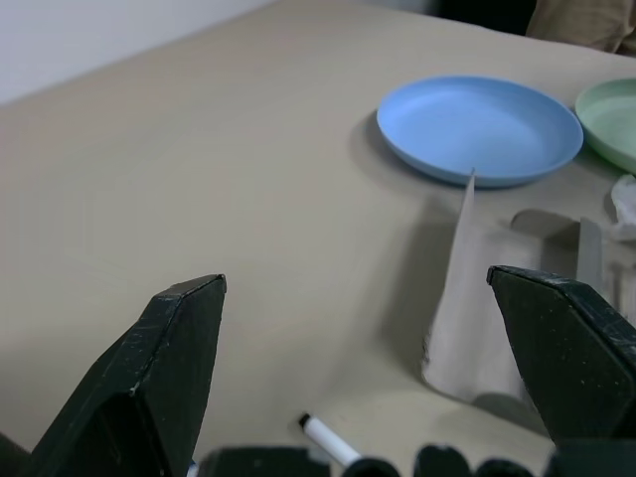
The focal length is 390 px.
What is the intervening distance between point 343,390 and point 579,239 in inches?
7.47

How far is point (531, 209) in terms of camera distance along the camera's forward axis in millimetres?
295

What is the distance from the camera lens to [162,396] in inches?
2.54

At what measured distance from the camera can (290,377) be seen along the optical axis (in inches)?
9.35

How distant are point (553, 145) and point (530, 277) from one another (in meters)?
0.352

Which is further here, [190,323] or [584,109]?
[584,109]

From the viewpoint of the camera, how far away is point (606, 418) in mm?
64

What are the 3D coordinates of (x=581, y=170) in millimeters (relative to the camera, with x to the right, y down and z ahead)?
(244, -65, 361)

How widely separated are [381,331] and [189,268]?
0.491 feet

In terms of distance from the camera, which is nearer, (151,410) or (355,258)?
(151,410)

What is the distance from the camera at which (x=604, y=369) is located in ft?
0.211

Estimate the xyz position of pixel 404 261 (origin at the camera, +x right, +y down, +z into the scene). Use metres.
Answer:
(0.064, 0.016, 0.294)

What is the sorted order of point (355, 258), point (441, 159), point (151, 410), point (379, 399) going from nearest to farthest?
point (151, 410), point (379, 399), point (355, 258), point (441, 159)

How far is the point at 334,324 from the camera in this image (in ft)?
0.857

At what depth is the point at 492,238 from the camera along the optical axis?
0.303 metres

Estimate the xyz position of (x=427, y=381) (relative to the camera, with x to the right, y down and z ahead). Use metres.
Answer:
(0.064, 0.083, 0.229)

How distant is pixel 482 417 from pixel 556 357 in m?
0.162

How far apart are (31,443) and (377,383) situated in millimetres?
198

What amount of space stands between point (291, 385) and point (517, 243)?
0.642 ft

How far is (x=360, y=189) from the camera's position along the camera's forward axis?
35.1 centimetres

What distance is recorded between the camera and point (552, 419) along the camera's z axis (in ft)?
0.258

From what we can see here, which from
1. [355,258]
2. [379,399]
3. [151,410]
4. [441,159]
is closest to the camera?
[151,410]
